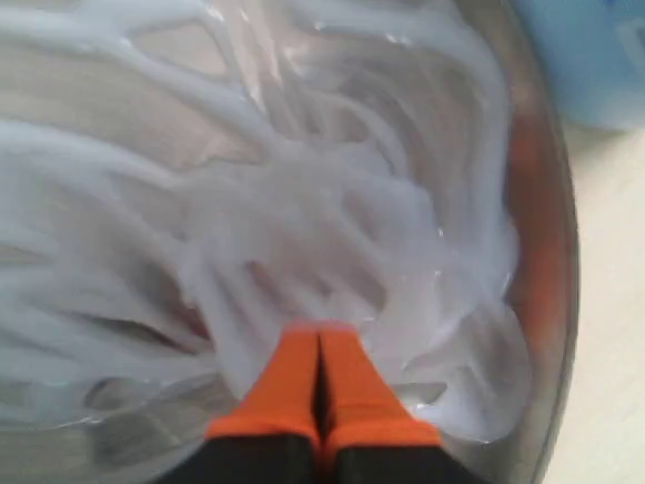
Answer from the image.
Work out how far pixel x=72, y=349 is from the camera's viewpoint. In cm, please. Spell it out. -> Thirteen centimetres
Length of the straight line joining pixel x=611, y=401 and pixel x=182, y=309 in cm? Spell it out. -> Fourteen centimetres
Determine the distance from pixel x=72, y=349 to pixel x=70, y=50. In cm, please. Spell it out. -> Seven centimetres
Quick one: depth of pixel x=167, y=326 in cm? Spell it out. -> Thirteen centimetres
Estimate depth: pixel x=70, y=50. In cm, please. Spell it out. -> Twelve centimetres
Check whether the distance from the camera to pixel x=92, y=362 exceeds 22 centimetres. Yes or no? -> No
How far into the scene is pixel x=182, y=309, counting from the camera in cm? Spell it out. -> Thirteen centimetres
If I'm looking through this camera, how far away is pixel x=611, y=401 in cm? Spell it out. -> Eighteen centimetres
